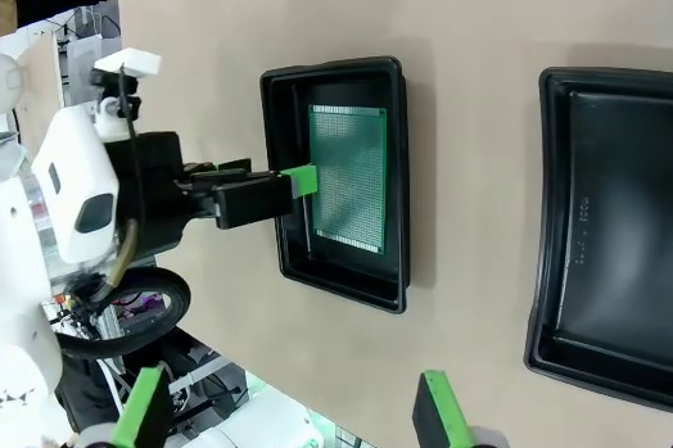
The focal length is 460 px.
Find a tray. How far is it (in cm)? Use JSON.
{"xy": [342, 243], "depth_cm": 40.8}
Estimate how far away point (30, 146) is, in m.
1.731
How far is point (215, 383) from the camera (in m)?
2.821
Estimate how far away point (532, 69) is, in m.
0.240
